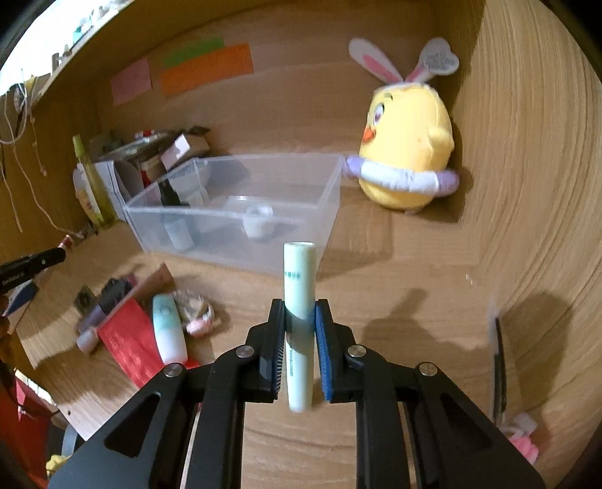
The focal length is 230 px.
1. How much is the distance from the surface at (254, 438) to the surface at (195, 398), in cm? Reply in plain English.
Around 9.1 cm.
2. How far away does the surface at (254, 438) sit from the point where this was shot, in cm? Reply in plain English.
I'd say 11.3 cm.
3. From the viewpoint of this shot, is the surface at (126, 230) under 80 cm away? (Y/N)
Y
4. The surface at (298, 246) — depth, in cm? Reply in plain English.
Maybe 10.0 cm.
5. Camera distance of the surface at (262, 179), in cm? Reply in plain English.
It's roughly 33.4 cm from the lens.
6. So how far away from us is the surface at (392, 321) in this picture, in cm? Reply in plain English.
Its depth is about 17.4 cm.
